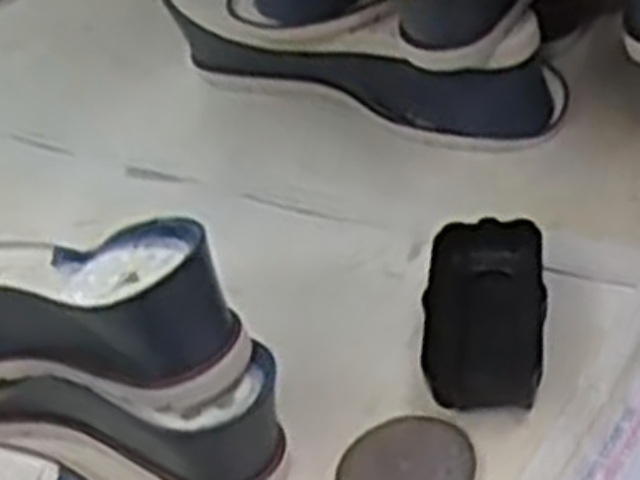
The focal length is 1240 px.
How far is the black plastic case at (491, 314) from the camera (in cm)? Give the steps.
Edges: (486, 217), (481, 410)
True size ≈ 8.9 cm
Size in the image = √((486 − 481)² + (410 − 217)²) = 193 px
Distance = focal length × true size ÷ size in the image = 1240 × 8.9 ÷ 193 = 57.2 cm
